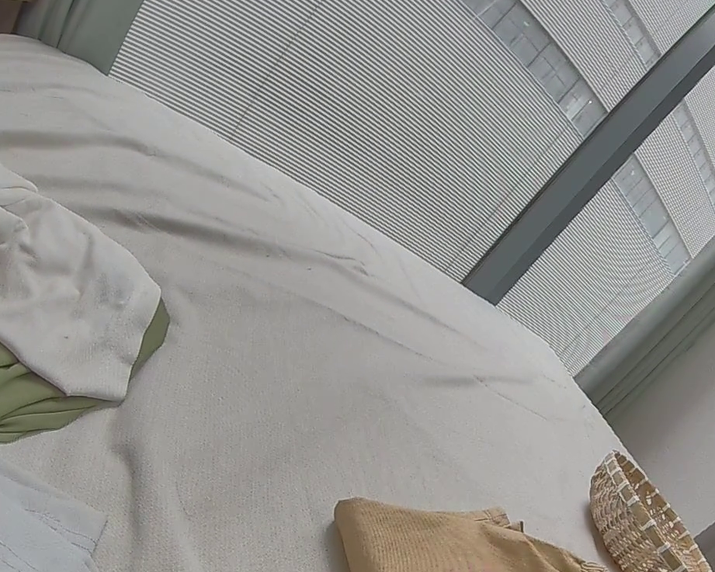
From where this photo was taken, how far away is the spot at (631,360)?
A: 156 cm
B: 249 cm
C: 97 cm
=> A: 156 cm
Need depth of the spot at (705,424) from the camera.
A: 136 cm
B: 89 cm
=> A: 136 cm
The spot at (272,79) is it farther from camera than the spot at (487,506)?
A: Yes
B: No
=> A: Yes
